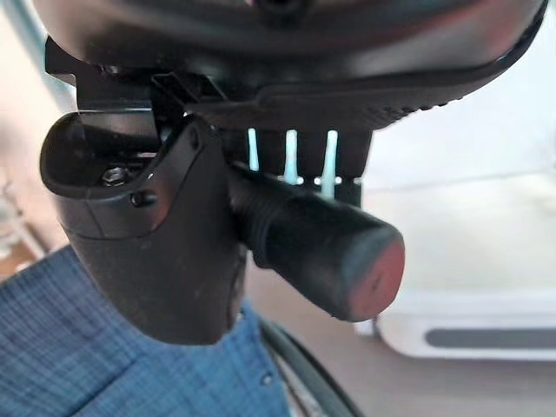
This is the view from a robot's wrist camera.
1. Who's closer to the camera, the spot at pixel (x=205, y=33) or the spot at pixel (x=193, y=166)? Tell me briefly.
Looks like the spot at pixel (x=205, y=33).
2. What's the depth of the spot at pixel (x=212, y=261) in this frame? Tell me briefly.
I'd say 7.5 cm.
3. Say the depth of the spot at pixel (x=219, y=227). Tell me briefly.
Approximately 7.6 cm.
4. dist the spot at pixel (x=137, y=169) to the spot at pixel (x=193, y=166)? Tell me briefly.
I'd say 1.2 cm.
